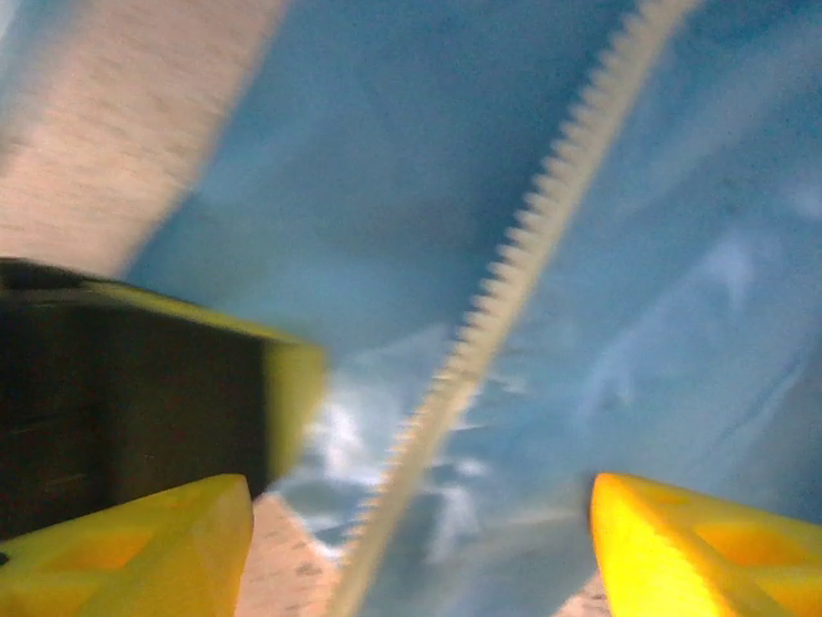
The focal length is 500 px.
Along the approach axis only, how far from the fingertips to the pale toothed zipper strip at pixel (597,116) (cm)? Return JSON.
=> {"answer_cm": 8.3}
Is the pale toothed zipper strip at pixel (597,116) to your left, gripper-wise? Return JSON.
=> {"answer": false}
